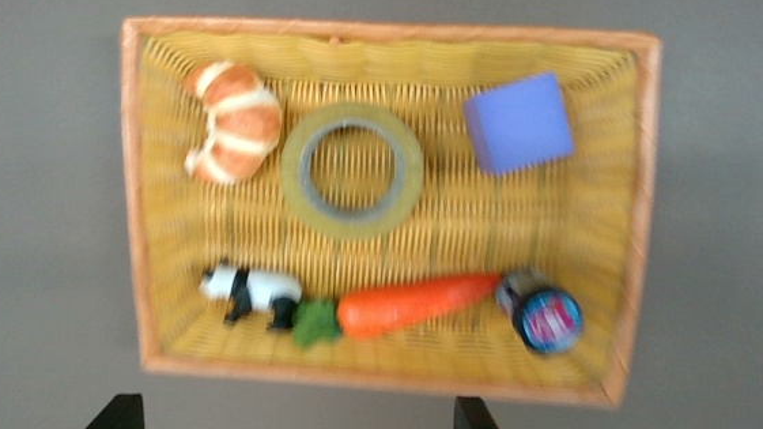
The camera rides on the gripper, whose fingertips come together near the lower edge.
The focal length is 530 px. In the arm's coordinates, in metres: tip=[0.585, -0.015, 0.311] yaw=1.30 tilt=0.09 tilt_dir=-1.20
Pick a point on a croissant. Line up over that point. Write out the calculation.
Croissant: at (244, 113)
Going straight down, the gripper lands at: (347, 246)
Gap right in the picture ~ -0.076 m
Gap up in the picture ~ 0.116 m
Picture right, in the arm's axes = (cos(yaw), sin(yaw)) = (cos(1.30), sin(1.30)) = (0.267, 0.964)
Picture up, in the arm's axes = (-sin(yaw), cos(yaw)) = (-0.964, 0.267)
Move = gap right * picture right + gap up * picture up = -0.076 * (0.267, 0.964) + 0.116 * (-0.964, 0.267) = (-0.132, -0.042) m
New position = tip + move = (0.585, -0.015) + (-0.132, -0.042) = (0.453, -0.057) m
Distance to move = sqrt((-0.132)**2 + (-0.042)**2) = 0.139 m
Lined up before moving (within 0.02 m)? 0.139 >= 0.02, so no
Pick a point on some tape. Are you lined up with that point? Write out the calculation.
Tape: at (337, 222)
Going straight down, the gripper lands at: (347, 246)
Gap right in the picture ~ -0.005 m
Gap up in the picture ~ 0.027 m
Picture right, in the arm's axes = (cos(yaw), sin(yaw)) = (cos(1.30), sin(1.30)) = (0.267, 0.964)
Picture up, in the arm's axes = (-sin(yaw), cos(yaw)) = (-0.964, 0.267)
Move = gap right * picture right + gap up * picture up = -0.005 * (0.267, 0.964) + 0.027 * (-0.964, 0.267) = (-0.027, 0.002) m
New position = tip + move = (0.585, -0.015) + (-0.027, 0.002) = (0.558, -0.013) m
Distance to move = sqrt((-0.027)**2 + 0.002**2) = 0.027 m
Lined up (within 0.02 m)? 0.027 >= 0.02, so no
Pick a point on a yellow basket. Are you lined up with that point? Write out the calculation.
Yellow basket: at (570, 215)
Going straight down, the gripper lands at: (347, 246)
Gap right in the picture ~ 0.191 m
Gap up in the picture ~ 0.026 m
Picture right, in the arm's axes = (cos(yaw), sin(yaw)) = (cos(1.30), sin(1.30)) = (0.267, 0.964)
Picture up, in the arm's axes = (-sin(yaw), cos(yaw)) = (-0.964, 0.267)
Move = gap right * picture right + gap up * picture up = 0.191 * (0.267, 0.964) + 0.026 * (-0.964, 0.267) = (0.026, 0.191) m
New position = tip + move = (0.585, -0.015) + (0.026, 0.191) = (0.611, 0.176) m
Distance to move = sqrt(0.026**2 + 0.191**2) = 0.193 m
Lined up (within 0.02 m)? 0.193 >= 0.02, so no
